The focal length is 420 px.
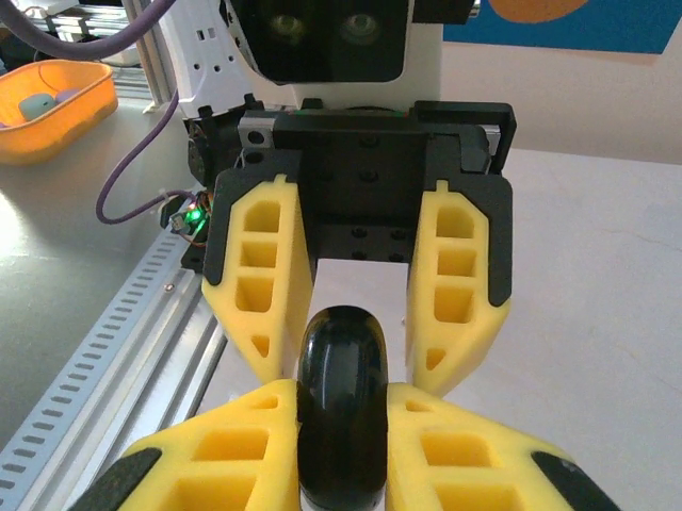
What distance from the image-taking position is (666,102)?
0.63 metres

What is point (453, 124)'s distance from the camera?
5.36 inches

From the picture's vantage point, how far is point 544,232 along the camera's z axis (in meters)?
0.51

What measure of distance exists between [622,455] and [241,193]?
0.36 metres

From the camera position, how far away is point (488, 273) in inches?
4.46

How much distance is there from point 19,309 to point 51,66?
50.2 centimetres

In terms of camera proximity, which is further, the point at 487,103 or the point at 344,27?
the point at 487,103

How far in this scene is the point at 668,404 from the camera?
0.35 metres

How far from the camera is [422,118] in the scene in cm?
14.2

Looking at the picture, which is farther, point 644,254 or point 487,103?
point 644,254

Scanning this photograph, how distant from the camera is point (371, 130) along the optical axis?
0.14m

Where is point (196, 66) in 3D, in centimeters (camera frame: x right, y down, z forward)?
(-12.7, -16.9, 37.2)

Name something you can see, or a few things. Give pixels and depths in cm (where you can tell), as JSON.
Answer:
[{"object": "orange bin", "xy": [49, 101]}, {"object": "charging case", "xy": [342, 405], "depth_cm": 8.1}]

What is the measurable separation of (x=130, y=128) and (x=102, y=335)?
424 millimetres

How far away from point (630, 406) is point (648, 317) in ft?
0.37

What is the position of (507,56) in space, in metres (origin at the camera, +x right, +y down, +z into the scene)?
(0.254, -0.298, 0.623)

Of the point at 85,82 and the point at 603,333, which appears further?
the point at 85,82

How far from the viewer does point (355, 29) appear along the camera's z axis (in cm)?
9.8
